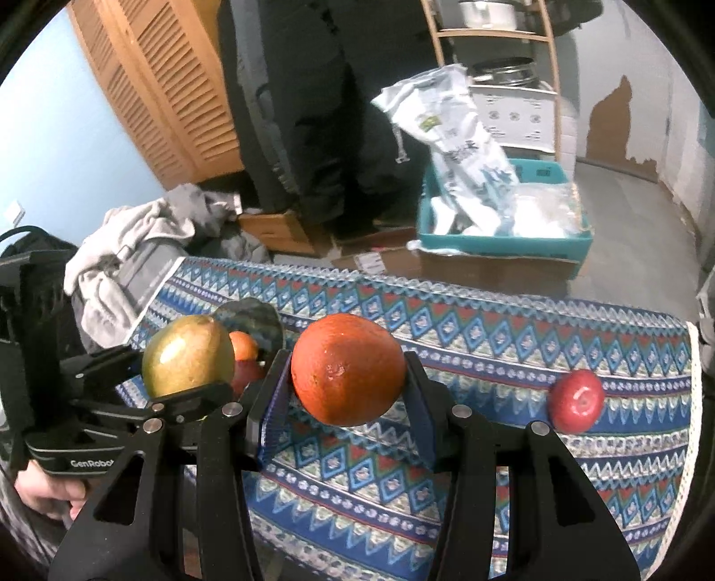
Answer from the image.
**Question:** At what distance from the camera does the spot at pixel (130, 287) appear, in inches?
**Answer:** Looks like 22.9 in.

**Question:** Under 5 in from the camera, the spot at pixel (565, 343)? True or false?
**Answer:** False.

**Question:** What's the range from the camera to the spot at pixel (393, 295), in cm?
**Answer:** It's 38.4 cm away.

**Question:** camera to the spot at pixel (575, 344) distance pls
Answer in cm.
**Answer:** Approximately 25.7 cm.

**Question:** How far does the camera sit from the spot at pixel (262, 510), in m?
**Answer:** It's 0.235 m away.

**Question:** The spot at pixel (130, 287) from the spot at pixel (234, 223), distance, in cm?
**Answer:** That's roughly 55.7 cm.

